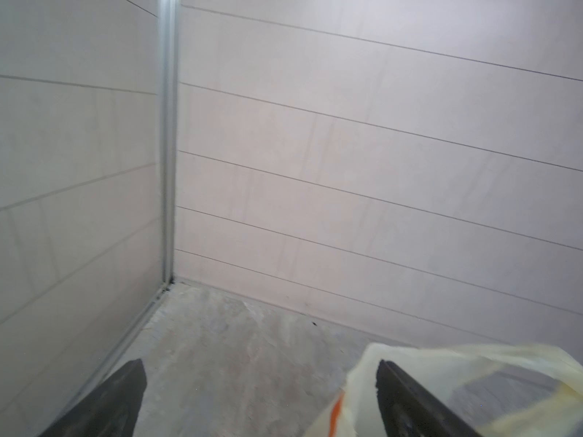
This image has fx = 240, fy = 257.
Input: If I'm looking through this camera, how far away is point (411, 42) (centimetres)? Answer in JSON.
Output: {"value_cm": 43.8}
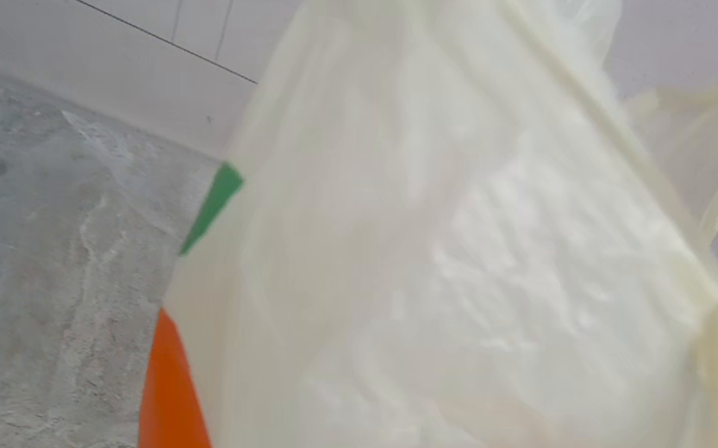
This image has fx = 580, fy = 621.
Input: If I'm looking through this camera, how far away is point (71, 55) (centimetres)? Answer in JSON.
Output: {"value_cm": 54.8}
